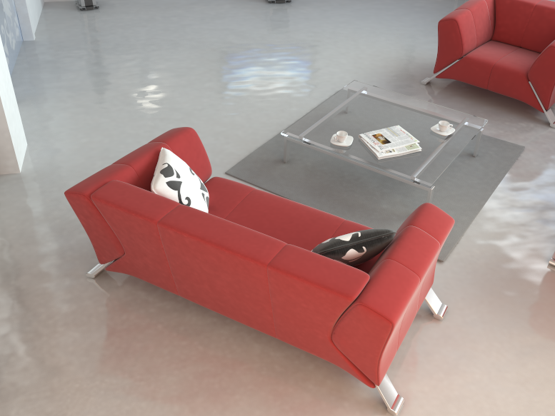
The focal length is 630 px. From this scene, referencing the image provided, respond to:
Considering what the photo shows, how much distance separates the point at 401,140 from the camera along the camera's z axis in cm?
443

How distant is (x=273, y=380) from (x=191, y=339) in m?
0.51

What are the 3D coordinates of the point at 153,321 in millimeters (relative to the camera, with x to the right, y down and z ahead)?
(-674, 616, 3455)

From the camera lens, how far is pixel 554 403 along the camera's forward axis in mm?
3070

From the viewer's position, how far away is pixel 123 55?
629cm

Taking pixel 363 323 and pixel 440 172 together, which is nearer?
pixel 363 323

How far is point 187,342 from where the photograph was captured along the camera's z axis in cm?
334

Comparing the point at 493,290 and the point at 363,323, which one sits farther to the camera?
the point at 493,290

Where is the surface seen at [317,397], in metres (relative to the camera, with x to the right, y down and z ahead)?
(0.19, 0.92, 3.08)

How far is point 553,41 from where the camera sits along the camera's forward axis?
505 centimetres

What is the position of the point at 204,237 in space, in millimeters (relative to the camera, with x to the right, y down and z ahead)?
(-330, 133, 2884)

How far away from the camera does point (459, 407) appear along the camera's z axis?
3045mm

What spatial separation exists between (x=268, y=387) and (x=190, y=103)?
3.05 m

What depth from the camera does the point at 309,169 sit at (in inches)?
184

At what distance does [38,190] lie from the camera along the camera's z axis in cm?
442

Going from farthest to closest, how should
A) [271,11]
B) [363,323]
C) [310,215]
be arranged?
[271,11] > [310,215] > [363,323]

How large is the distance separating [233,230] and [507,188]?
2487 mm

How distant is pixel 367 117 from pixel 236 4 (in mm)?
3497

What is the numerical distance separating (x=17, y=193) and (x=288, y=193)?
1.86m

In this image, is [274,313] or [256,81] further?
[256,81]

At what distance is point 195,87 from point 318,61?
1.32 m

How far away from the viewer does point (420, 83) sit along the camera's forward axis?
5.92 metres

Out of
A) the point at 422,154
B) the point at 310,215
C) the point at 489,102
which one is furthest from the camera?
the point at 489,102
